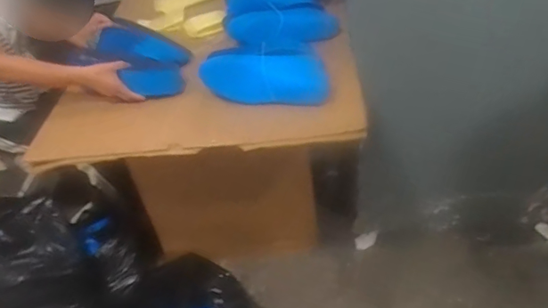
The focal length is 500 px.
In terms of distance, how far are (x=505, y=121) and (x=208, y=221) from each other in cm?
94.9

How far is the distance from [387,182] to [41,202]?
100.2cm

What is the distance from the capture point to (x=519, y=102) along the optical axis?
4.515ft

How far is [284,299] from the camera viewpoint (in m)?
1.528

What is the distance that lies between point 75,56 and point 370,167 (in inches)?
36.57

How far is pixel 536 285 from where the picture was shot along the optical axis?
57.38 inches

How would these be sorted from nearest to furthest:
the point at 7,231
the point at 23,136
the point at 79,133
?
1. the point at 79,133
2. the point at 7,231
3. the point at 23,136

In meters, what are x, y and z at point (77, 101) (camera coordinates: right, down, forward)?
(-0.469, -0.127, 1.208)

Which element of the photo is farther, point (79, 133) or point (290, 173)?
point (290, 173)

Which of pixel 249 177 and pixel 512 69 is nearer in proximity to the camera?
pixel 512 69

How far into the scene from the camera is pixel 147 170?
5.080 feet

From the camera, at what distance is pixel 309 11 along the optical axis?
136.7 centimetres

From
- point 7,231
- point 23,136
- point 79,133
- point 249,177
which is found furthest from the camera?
point 249,177

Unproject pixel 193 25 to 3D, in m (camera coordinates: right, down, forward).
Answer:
(-0.243, -0.391, 1.521)

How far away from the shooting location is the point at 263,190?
1.607 metres

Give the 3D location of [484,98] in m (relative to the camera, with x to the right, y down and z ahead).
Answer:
(0.603, -0.160, 1.420)

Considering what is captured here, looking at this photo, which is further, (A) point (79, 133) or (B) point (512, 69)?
(B) point (512, 69)

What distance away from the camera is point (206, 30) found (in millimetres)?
1513

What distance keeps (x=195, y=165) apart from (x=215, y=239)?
0.822ft

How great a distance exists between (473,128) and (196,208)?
0.885 meters

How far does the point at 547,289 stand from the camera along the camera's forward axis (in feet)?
4.732

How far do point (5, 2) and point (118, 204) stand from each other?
0.679 m

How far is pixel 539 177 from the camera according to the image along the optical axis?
1.468 metres
